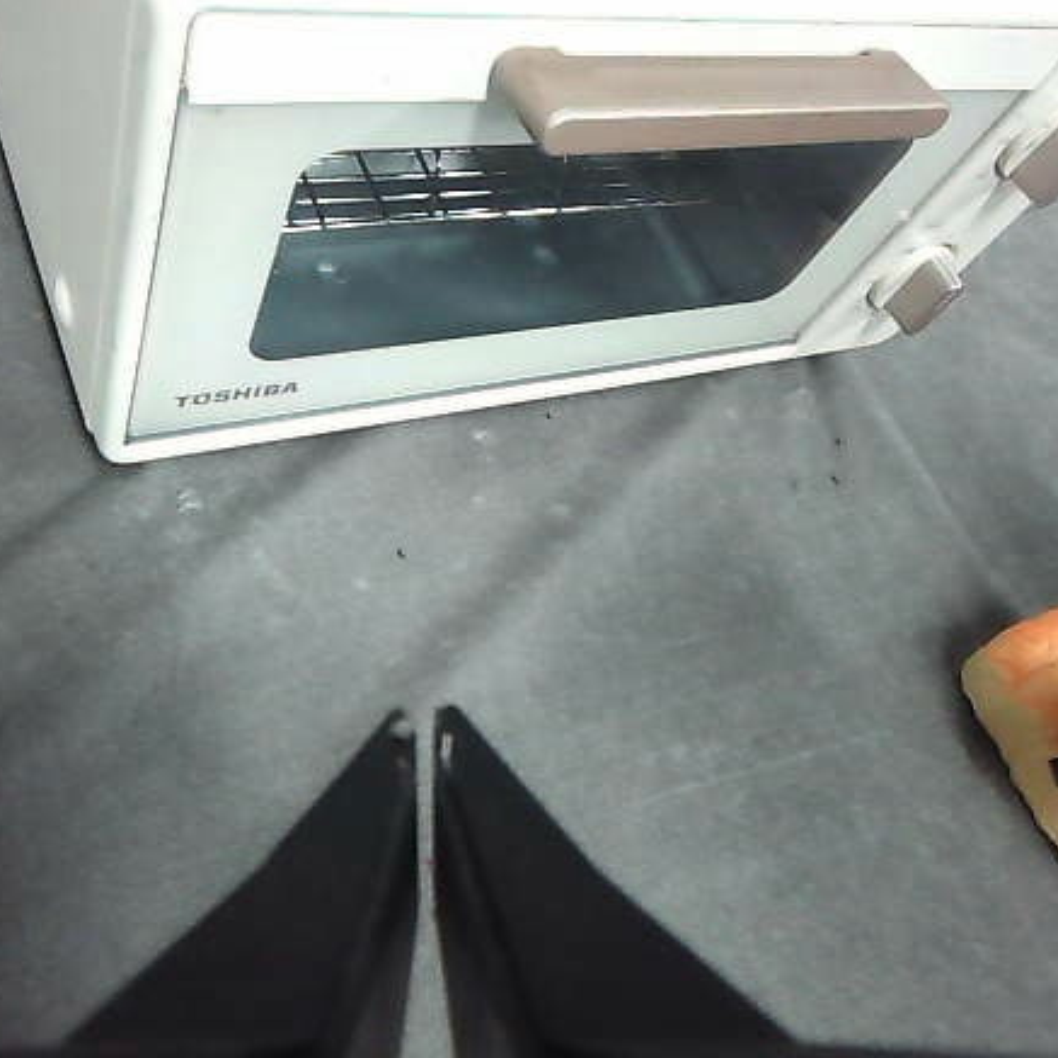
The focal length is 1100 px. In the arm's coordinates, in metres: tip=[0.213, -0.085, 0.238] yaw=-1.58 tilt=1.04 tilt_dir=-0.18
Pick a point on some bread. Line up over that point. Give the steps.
Bread: pixel (1047, 683)
Going straight down, the gripper lands at: (211, 1053)
Gap right in the picture ≈ 0.294 m
Gap up in the picture ≈ 0.132 m
Picture right, in the arm's axes = (cos(yaw), sin(yaw)) = (cos(-1.58), sin(-1.58)) = (-0.009, -1.000)
Picture up, in the arm's axes = (-sin(yaw), cos(yaw)) = (1.000, -0.009)
Move = gap right × picture right + gap up × picture up = 0.294 × (-0.009, -1.000) + 0.132 × (1.000, -0.009) = (0.129, -0.295) m
New position = tip + move = (0.213, -0.085) + (0.129, -0.295) = (0.342, -0.380) m
Length of the move = √(0.129² + (-0.295)²) = 0.322 m
Lined up before the move (within 0.02 m)? 0.322 ≥ 0.02, so no
